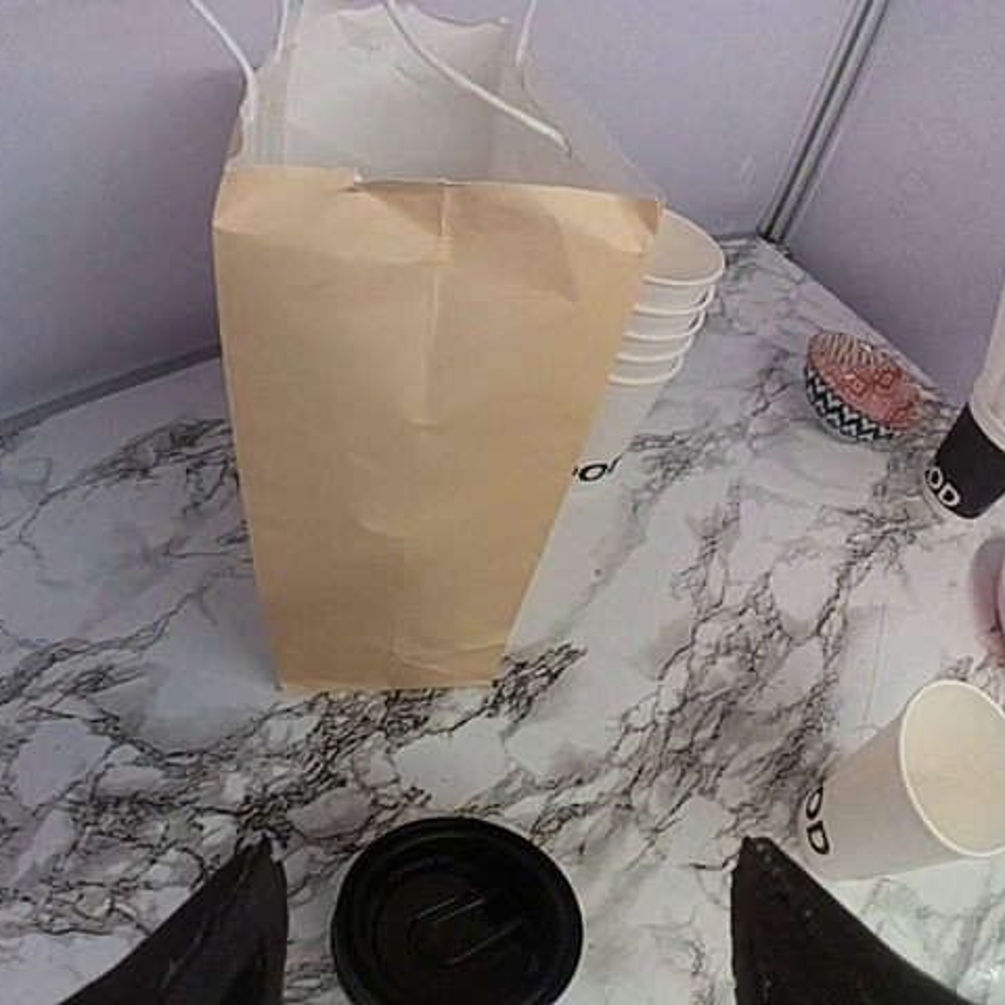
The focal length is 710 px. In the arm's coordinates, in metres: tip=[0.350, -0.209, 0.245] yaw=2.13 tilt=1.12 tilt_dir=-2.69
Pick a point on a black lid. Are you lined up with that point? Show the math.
Black lid: pixel (453, 911)
Going straight down, the gripper lands at: (416, 952)
Gap right in the image ≈ 0.014 m
Gap up in the image ≈ 0.017 m
Image right, in the arm's axes = (cos(yaw), sin(yaw)) = (cos(2.13), sin(2.13)) = (-0.531, 0.848)
Image up, in the arm's axes = (-sin(yaw), cos(yaw)) = (-0.848, -0.531)
Move = gap right × image right + gap up × image up = 0.014 × (-0.531, 0.848) + 0.017 × (-0.848, -0.531) = (-0.022, 0.003) m
Goal = tip + move = (0.350, -0.209) + (-0.022, 0.003) = (0.328, -0.206) m
Length of the move = √((-0.022)² + 0.003²) = 0.022 m
Lined up (within 0.02 m)? 0.022 ≥ 0.02, so no
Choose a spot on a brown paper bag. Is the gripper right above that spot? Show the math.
Brown paper bag: pixel (430, 250)
Going straight down, the gripper lands at: (416, 952)
Gap right in the image ≈ -0.020 m
Gap up in the image ≈ 0.138 m
Image right, in the arm's axes = (cos(yaw), sin(yaw)) = (cos(2.13), sin(2.13)) = (-0.531, 0.848)
Image up, in the arm's axes = (-sin(yaw), cos(yaw)) = (-0.848, -0.531)
Move = gap right × image right + gap up × image up = -0.020 × (-0.531, 0.848) + 0.138 × (-0.848, -0.531) = (-0.106, -0.090) m
Goal = tip + move = (0.350, -0.209) + (-0.106, -0.090) = (0.244, -0.299) m
Length of the move = √((-0.106)² + (-0.090)²) = 0.139 m
Lined up (within 0.02 m)? 0.139 ≥ 0.02, so no
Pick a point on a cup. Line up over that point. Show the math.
Cup: pixel (936, 790)
Going straight down, the gripper lands at: (416, 952)
Gap right in the image ≈ 0.266 m
Gap up in the image ≈ 0.059 m
Image right, in the arm's axes = (cos(yaw), sin(yaw)) = (cos(2.13), sin(2.13)) = (-0.531, 0.848)
Image up, in the arm's axes = (-sin(yaw), cos(yaw)) = (-0.848, -0.531)
Move = gap right × image right + gap up × image up = 0.266 × (-0.531, 0.848) + 0.059 × (-0.848, -0.531) = (-0.191, 0.194) m
Goal = tip + move = (0.350, -0.209) + (-0.191, 0.194) = (0.159, -0.015) m
Length of the move = √((-0.191)² + 0.194²) = 0.272 m
Lined up already (within 0.02 m)? 0.272 ≥ 0.02, so no
